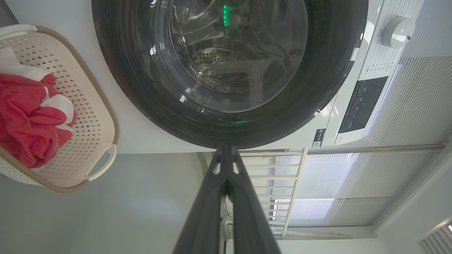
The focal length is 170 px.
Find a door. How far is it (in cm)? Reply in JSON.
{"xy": [226, 123], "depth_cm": 41.1}
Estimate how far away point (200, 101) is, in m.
0.418
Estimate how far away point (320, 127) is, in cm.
44.4
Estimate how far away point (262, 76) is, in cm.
37.8
